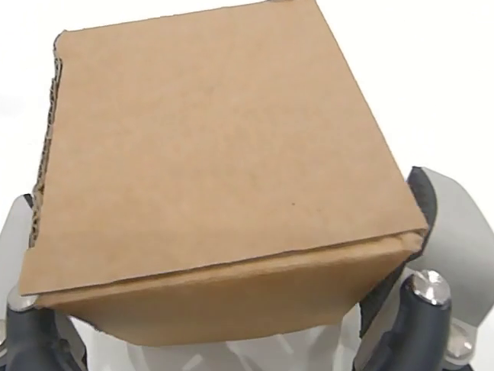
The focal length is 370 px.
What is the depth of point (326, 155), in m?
0.087
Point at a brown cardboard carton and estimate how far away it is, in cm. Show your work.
Location: (206, 151)
Edges: (33, 205), (389, 147)
Size in the image = √((389 − 33)² + (205 − 147)²) = 361 px
Actual size ≈ 8.4 cm
Depth = focal length × actual size ÷ size in the image = 370 × 8.4 ÷ 361 = 8.6 cm
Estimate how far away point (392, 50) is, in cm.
23.0
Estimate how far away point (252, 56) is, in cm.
10.6
